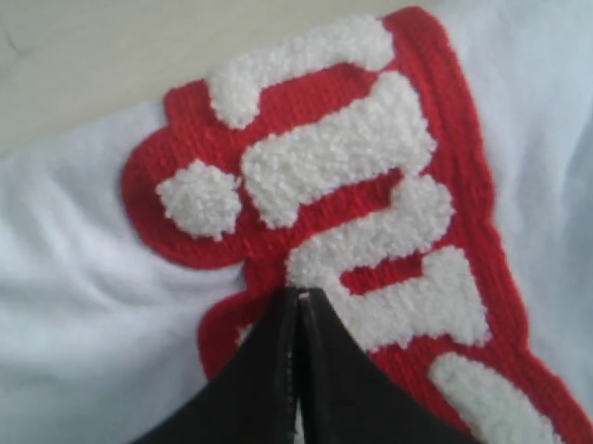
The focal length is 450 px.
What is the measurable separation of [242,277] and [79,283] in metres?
0.041

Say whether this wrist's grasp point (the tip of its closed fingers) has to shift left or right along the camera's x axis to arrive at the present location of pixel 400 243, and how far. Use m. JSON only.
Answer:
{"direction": "right", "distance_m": 0.027}

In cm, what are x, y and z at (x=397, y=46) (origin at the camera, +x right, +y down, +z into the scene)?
(2.8, -4.3, 12.7)

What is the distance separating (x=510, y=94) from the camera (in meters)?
0.130

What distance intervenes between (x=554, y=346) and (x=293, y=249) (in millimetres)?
82

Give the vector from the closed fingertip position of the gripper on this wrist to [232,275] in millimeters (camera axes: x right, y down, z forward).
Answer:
(-18, -12, 2)

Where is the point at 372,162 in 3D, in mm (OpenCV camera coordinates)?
(21, -11, 122)

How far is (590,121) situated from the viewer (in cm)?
13.4

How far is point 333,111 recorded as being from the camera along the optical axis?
0.400 feet

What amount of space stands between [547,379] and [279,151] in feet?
0.323

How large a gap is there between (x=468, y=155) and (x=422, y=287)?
0.039 meters

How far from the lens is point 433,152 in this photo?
0.125 m

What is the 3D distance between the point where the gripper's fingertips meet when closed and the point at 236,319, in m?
0.017

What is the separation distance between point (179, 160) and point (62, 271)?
4.0 centimetres

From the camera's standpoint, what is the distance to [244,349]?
3.37 inches

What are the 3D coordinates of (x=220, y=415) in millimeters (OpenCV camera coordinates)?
(-10, 30, 64)

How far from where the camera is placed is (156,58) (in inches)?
5.55

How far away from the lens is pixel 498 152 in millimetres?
130

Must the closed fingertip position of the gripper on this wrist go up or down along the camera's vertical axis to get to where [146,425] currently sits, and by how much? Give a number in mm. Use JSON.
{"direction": "down", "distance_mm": 26}

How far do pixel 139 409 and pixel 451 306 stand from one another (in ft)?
0.288

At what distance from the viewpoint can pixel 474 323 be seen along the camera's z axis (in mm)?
128

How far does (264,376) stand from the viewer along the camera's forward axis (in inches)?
3.01
